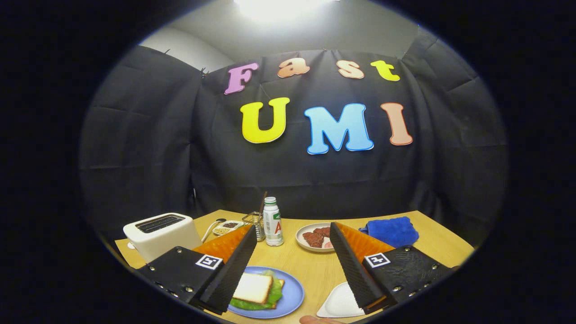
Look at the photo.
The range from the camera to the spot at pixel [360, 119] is 70.5 centimeters.
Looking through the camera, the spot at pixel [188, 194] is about 90.1 centimeters away.
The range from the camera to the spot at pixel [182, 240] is 23.8 centimeters.
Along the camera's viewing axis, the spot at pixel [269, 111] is 82.4 centimeters out.
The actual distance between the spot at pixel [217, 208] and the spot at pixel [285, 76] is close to 113.3 centimeters.
